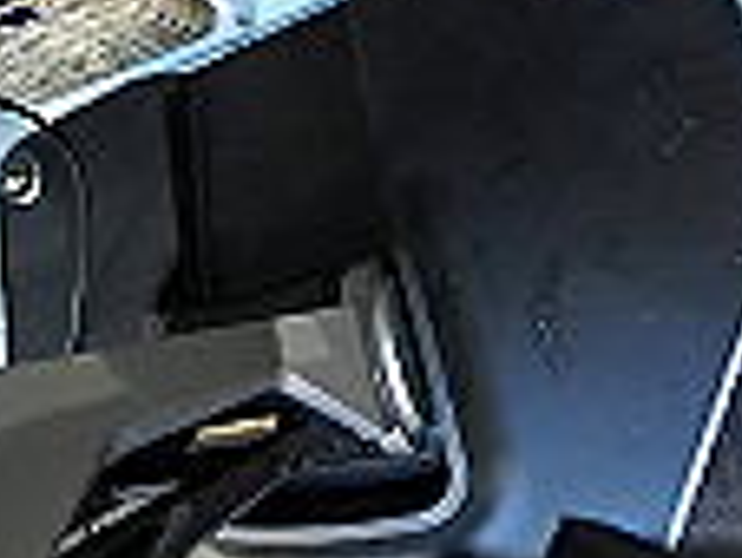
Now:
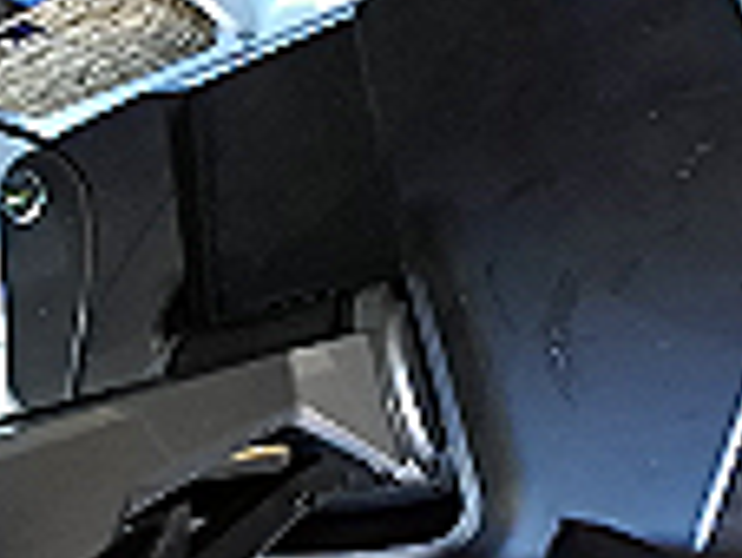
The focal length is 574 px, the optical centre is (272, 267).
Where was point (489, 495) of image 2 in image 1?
[475, 467]
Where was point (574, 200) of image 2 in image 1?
[562, 177]
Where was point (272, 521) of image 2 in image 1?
[254, 481]
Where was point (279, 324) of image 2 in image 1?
[269, 300]
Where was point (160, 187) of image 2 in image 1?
[156, 169]
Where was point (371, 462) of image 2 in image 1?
[356, 430]
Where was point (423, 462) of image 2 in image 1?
[410, 433]
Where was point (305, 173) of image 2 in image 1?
[299, 155]
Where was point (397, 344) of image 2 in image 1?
[384, 318]
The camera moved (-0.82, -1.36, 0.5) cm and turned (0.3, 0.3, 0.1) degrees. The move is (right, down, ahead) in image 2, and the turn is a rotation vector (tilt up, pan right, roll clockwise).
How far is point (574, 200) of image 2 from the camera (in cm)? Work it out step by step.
In image 1: (562, 177)
Lens distortion: small
Corrected for the turn = (562, 177) rotated by (-0.3, -0.3, -0.1) degrees = (558, 180)
Disparity in y = 180 - 200 = -20 px
Pixels from centre = 180 - 267 = -87 px
Depth = (focal length × move down - pixels from centre × move ahead) / disparity = (574 × (-1.36) - (-87) × 0.5) / (-20) = (-780.64 - (-43.5)) / (-20) = -737.14 / (-20) = 36.9 cm
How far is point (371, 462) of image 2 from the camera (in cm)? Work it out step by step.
In image 1: (356, 430)
Lens distortion: small
Corrected for the turn = (356, 430) rotated by (-0.3, -0.3, -0.1) degrees = (353, 433)
Disparity in y = 433 - 462 = -29 px
Pixels from centre = 433 - 267 = 166 px
Depth = (focal length × move down - pixels from centre × move ahead) / disparity = (574 × (-1.36) - 166 × 0.5) / (-29) = (-780.64 - 83) / (-29) = -863.64 / (-29) = 29.8 cm
